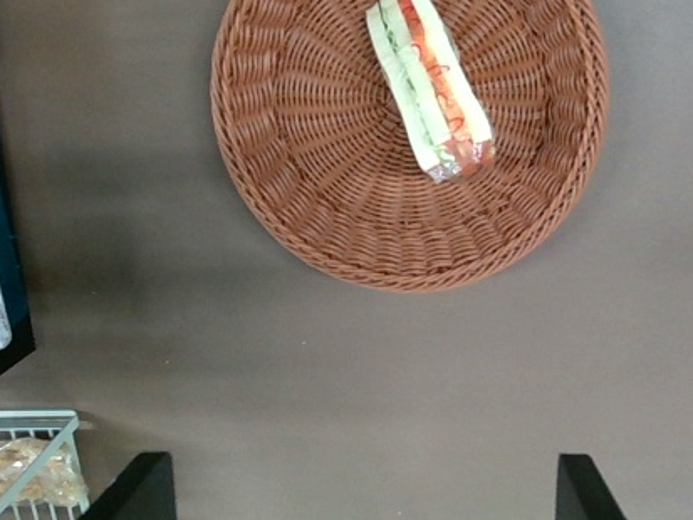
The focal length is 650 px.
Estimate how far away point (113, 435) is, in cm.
65.2
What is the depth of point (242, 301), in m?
0.598
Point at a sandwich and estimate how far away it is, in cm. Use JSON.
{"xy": [428, 78], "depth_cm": 44.1}
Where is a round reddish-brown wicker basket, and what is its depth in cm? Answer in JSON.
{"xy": [306, 163], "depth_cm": 54.3}
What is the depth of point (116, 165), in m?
0.559
